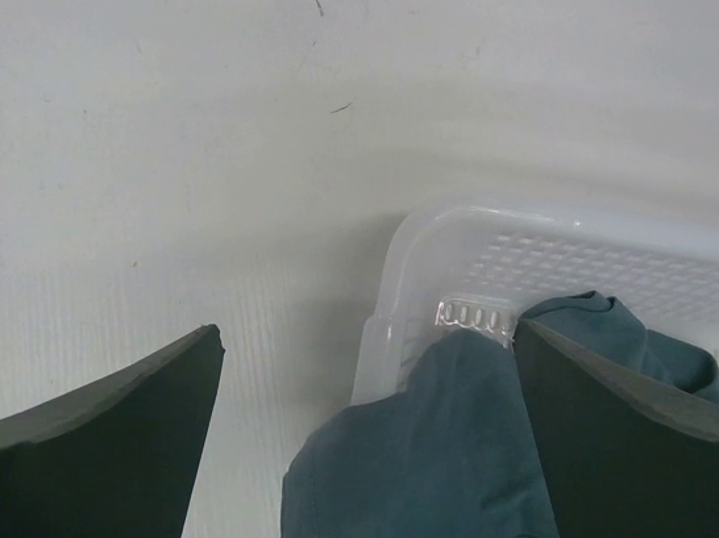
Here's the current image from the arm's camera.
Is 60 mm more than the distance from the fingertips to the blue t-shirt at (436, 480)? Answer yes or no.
no

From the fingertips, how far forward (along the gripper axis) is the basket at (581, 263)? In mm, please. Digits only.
84

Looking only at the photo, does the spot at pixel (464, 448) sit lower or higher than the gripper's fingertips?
lower

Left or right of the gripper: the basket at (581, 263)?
right

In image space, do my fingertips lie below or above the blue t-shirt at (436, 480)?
above

